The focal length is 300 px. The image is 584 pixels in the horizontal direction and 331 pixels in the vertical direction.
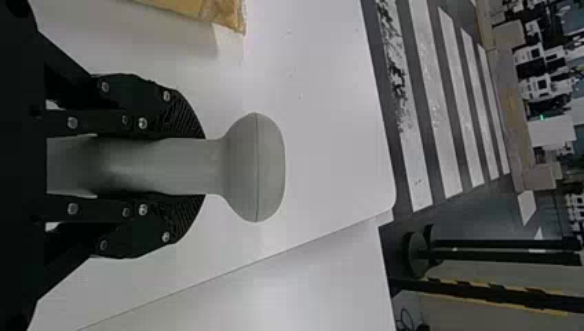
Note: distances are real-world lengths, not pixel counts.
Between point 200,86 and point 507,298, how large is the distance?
1.325m

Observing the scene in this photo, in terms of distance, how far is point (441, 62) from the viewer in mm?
3352

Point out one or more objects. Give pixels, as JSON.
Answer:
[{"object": "grey plastic handheld scanner", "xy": [258, 168]}]

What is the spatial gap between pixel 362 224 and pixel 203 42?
37.6cm

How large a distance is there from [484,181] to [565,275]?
2186mm

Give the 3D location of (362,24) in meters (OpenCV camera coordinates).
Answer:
(0.121, -0.257, 0.546)

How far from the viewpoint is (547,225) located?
24.671ft

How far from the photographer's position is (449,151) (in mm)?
3085

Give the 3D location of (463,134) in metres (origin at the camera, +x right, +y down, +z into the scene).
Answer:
(1.975, -0.352, 3.526)

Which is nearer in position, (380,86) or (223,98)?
(223,98)

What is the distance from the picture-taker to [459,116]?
3520 millimetres

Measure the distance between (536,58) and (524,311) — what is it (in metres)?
7.624

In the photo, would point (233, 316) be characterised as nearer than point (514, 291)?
Yes

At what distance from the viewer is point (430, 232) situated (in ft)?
7.851

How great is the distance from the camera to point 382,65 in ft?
7.526

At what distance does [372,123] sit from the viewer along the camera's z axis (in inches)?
20.19

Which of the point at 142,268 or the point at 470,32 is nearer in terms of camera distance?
the point at 142,268

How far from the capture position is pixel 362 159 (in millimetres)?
475
